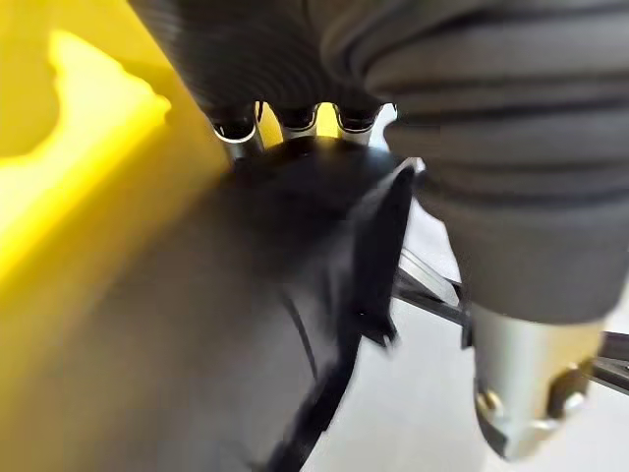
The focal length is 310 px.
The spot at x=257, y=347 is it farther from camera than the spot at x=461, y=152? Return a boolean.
true

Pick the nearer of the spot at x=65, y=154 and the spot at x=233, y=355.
the spot at x=233, y=355

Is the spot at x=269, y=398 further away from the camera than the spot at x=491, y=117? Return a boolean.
true

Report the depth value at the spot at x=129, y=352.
approx. 10.5 cm

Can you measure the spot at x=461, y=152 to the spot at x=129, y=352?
approx. 11.5 cm

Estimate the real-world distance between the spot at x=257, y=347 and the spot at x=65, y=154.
approx. 12.5 cm

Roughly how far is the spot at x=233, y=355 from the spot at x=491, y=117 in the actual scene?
approx. 9.2 cm

